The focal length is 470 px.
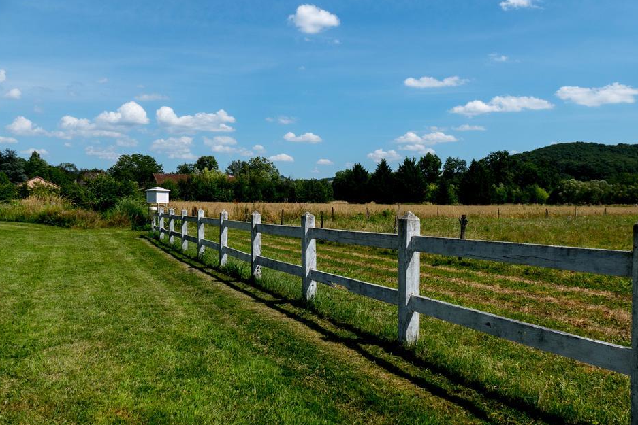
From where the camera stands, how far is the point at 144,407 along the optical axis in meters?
3.83

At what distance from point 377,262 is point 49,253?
10160mm

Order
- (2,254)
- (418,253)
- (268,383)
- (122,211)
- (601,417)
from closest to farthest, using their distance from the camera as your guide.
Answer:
1. (601,417)
2. (268,383)
3. (418,253)
4. (2,254)
5. (122,211)

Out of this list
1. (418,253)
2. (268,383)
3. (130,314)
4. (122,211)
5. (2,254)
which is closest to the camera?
(268,383)

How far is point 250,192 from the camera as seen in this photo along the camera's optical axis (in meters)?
74.5

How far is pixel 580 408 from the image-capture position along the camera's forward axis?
12.2 ft

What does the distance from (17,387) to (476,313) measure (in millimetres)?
4189

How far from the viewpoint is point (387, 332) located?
5.68 meters

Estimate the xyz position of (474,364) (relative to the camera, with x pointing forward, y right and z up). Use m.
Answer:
(4.63, 1.54, -1.52)

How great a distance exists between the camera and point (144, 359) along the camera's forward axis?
4.99m

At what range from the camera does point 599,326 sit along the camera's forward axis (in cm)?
679

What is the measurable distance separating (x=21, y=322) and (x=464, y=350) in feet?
19.0

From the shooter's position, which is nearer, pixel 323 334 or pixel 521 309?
pixel 323 334

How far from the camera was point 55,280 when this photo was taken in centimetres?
996

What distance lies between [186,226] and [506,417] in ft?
43.4

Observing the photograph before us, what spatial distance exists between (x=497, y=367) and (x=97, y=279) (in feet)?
27.9

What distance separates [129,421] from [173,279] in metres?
6.88

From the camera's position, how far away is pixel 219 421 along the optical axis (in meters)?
3.59

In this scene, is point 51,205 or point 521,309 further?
point 51,205

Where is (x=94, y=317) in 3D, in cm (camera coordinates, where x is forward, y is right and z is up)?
(683, -323, -152)

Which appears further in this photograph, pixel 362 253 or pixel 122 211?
pixel 122 211

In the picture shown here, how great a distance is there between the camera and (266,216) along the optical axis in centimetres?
3062

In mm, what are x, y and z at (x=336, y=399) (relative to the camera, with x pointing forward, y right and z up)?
(3969, 145, -1586)
